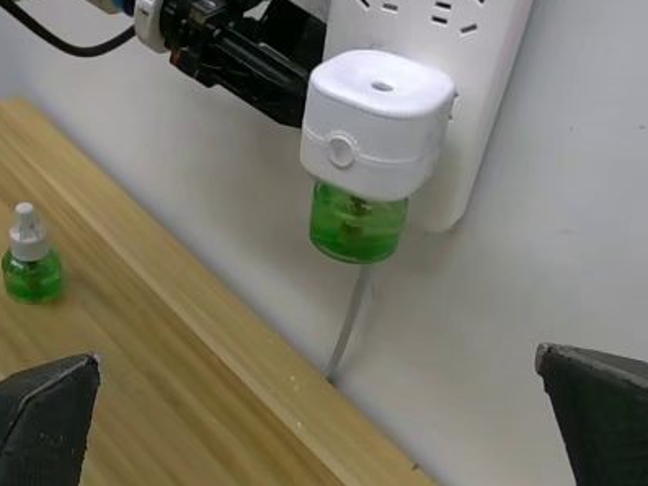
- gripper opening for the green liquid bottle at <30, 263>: 1.4 inches
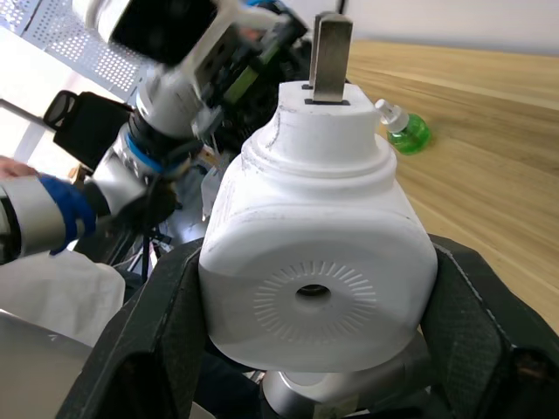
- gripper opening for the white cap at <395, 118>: 1.0 inches
